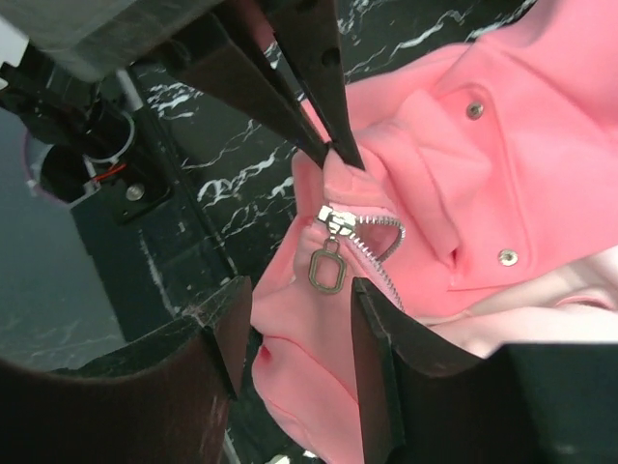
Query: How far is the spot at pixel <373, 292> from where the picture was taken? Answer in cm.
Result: Around 12.2 cm.
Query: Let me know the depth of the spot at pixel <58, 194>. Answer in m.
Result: Around 0.481 m.
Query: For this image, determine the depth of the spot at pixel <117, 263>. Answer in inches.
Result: Around 17.2 in.
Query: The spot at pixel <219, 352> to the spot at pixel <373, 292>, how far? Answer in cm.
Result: Around 4.7 cm.
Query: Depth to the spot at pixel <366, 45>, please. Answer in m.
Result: Around 0.451 m.
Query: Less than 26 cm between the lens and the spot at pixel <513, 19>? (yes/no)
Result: No.
